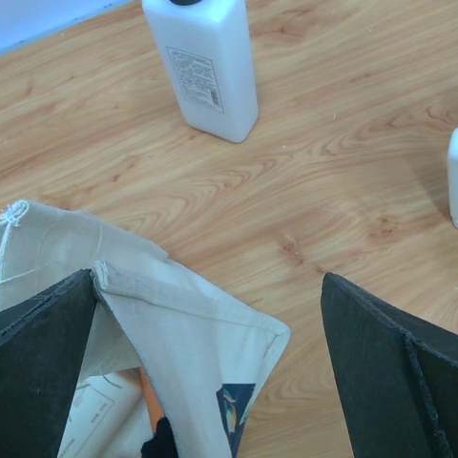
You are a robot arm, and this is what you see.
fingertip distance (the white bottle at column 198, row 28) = 9.4 inches
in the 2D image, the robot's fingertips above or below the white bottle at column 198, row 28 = below
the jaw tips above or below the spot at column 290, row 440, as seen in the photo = above
